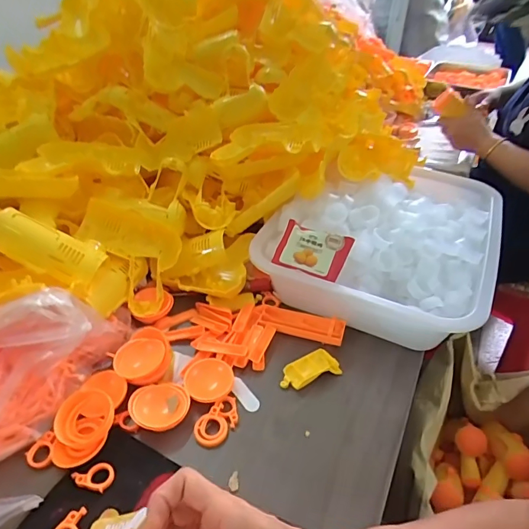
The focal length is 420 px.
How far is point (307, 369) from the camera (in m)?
0.494
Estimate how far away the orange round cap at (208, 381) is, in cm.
47.8
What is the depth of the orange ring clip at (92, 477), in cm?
40.3
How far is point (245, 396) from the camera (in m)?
0.477
